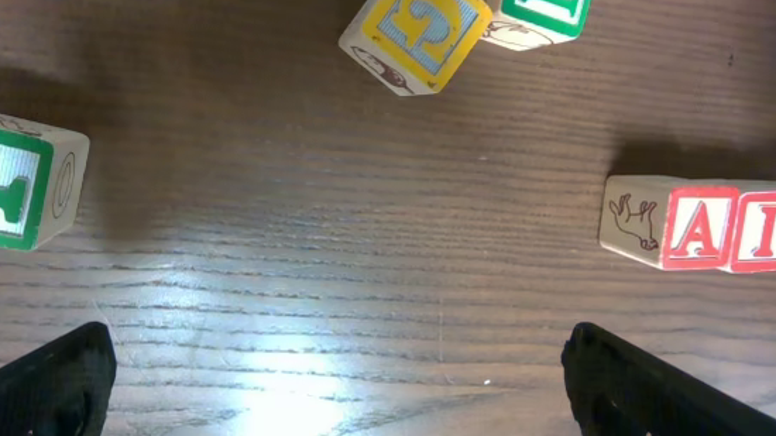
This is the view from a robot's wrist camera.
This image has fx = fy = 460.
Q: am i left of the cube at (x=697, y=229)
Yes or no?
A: Yes
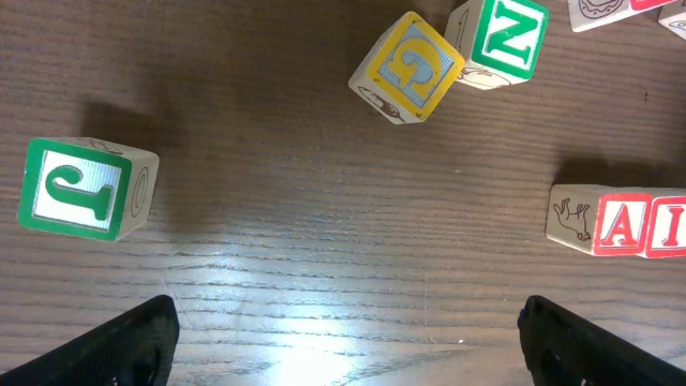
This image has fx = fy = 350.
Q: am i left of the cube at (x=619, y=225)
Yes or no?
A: Yes
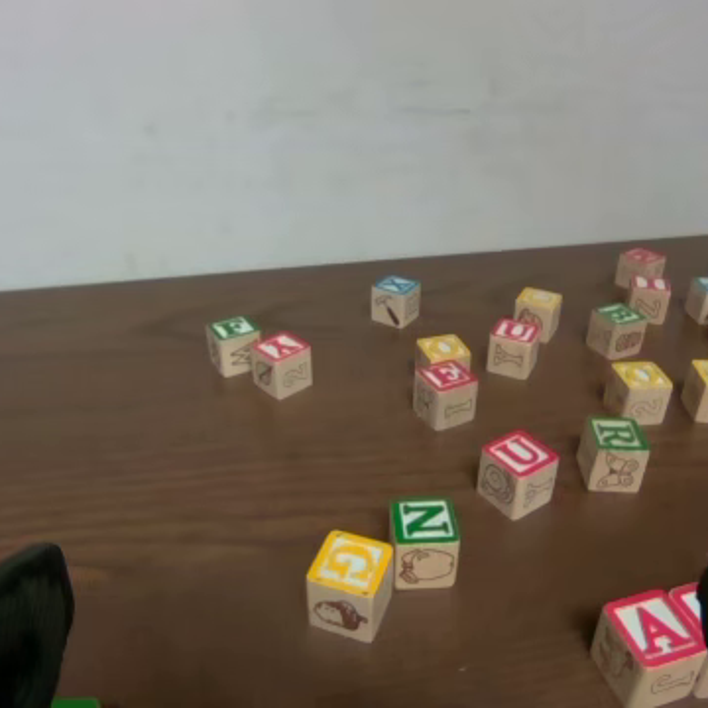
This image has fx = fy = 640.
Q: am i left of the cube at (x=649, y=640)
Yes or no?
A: Yes
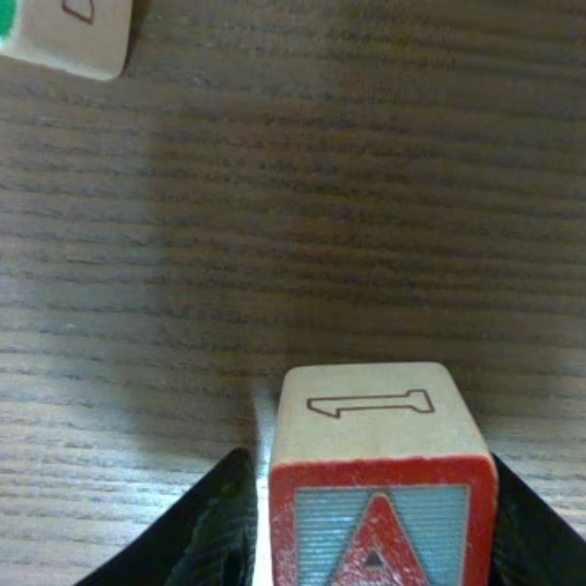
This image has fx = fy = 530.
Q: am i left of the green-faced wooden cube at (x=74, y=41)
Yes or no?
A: No
